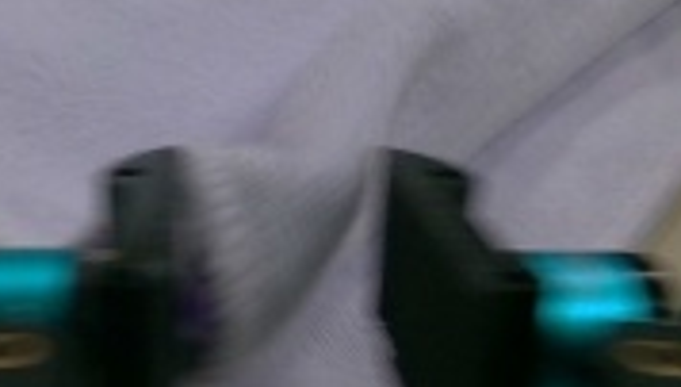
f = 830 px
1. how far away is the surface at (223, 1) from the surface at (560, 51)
That's roughly 3.4 in.
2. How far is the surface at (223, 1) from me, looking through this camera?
8.2 in from the camera.
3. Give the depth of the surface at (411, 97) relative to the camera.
That's 6.7 in.
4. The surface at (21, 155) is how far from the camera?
I'd say 5.3 in.
